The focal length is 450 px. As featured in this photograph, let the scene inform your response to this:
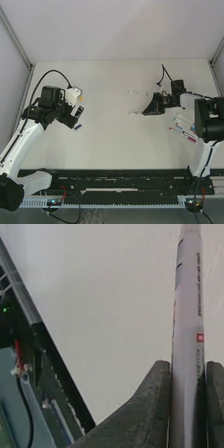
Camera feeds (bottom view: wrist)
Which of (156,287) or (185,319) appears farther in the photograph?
(156,287)

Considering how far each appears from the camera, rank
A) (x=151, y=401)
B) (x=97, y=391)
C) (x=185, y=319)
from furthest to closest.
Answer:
(x=97, y=391) → (x=185, y=319) → (x=151, y=401)

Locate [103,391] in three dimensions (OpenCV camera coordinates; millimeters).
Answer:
(-6, 48, 407)

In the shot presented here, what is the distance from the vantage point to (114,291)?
33.2 cm

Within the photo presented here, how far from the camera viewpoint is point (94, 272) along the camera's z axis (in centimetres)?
36.3

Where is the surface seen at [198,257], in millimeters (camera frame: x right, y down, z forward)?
(32, -28, 160)

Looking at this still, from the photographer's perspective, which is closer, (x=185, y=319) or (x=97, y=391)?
(x=185, y=319)

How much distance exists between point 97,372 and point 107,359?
1.49 inches

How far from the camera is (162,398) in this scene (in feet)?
0.357

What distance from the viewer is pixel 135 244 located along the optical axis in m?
0.286

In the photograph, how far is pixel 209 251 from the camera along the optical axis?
0.212m

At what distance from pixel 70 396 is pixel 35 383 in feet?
0.420

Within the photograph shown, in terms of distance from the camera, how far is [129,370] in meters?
0.341

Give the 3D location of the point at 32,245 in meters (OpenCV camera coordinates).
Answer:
(-0.085, -0.101, 0.516)

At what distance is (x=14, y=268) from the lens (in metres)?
0.663

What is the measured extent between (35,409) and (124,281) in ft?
1.366

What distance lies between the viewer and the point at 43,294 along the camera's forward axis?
1.725ft

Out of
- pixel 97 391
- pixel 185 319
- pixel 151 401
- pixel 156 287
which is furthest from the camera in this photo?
pixel 97 391

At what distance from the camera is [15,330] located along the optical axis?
64.7 cm

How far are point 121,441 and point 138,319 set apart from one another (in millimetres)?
224
